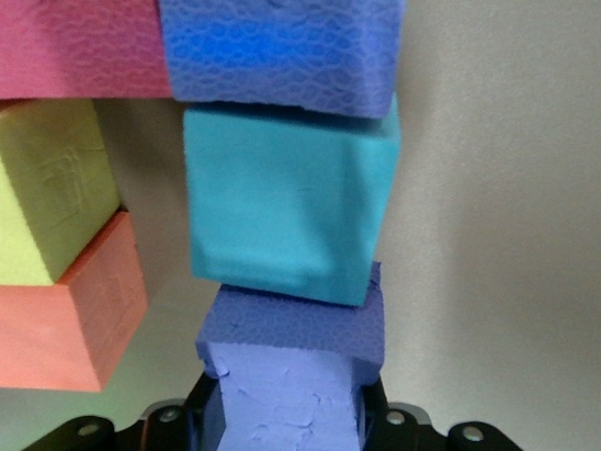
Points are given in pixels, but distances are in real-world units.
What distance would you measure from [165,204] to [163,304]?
6.5 centimetres

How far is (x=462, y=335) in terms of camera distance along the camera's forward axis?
0.217m

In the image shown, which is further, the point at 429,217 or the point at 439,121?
the point at 429,217

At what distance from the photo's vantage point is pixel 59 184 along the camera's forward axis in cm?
16.2

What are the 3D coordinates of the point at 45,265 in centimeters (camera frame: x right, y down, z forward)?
(-9.0, 1.4, 15.3)

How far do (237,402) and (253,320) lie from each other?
0.101ft

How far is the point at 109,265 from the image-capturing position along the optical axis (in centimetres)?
19.4

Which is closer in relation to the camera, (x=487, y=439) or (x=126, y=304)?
(x=487, y=439)

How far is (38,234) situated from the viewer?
150 mm

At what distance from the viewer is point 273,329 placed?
0.140m

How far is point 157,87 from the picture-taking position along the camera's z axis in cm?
11.6

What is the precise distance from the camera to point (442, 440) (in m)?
0.112

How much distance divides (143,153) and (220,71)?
9.9cm

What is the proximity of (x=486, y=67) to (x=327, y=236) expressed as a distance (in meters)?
0.087

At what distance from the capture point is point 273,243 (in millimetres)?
137

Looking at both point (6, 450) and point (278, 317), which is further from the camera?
point (6, 450)

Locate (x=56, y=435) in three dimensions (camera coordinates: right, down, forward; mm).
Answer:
(-61, 52, 107)

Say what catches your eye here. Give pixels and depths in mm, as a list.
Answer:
- teal block [291,213]: 130 mm
- purple block [292,394]: 144 mm
